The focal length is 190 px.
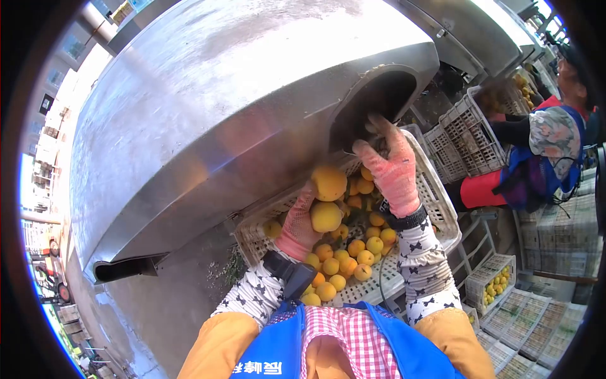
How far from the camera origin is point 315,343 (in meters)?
0.182

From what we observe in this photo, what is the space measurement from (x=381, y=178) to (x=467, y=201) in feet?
2.622

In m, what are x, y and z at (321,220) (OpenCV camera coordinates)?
(0.008, 0.047, 0.334)

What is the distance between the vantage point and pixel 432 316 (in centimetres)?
20.6

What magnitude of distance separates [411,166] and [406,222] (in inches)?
3.38

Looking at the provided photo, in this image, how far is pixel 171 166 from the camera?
16.9 centimetres

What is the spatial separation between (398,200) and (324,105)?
171mm

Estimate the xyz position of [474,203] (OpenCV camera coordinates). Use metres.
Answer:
(0.757, 0.052, 0.705)

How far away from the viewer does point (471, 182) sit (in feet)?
2.320

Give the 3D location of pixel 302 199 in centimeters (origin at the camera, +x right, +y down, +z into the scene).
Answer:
(-2.3, 1.1, 31.9)

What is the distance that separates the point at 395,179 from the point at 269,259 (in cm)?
24.7

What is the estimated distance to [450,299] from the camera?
0.729 ft

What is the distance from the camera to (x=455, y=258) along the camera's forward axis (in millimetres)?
1291

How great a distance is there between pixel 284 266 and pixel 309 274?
0.048 metres

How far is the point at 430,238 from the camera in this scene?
275 mm

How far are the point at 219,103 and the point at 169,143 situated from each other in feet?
0.242

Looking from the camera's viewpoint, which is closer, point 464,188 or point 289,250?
point 289,250

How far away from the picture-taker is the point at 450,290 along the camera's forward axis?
24.5cm

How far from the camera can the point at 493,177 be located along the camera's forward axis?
0.559 m
